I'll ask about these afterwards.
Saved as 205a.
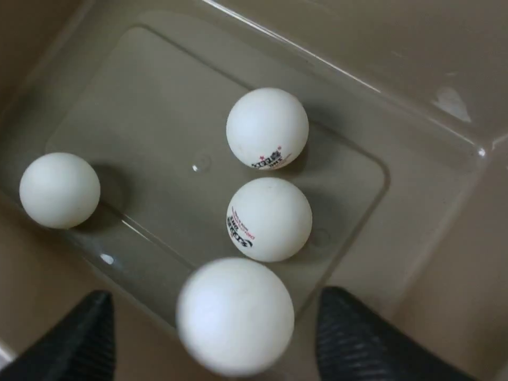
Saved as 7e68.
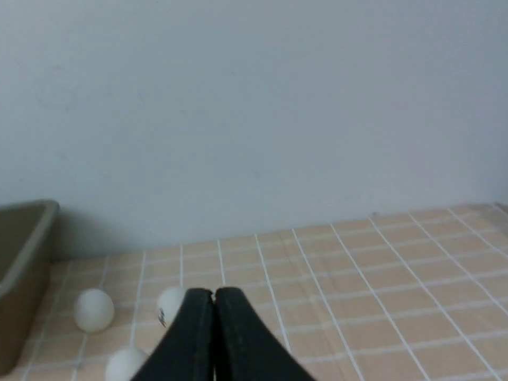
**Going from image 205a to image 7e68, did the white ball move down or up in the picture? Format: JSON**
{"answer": "down"}

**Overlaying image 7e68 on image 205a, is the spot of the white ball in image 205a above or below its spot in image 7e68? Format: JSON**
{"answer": "above"}

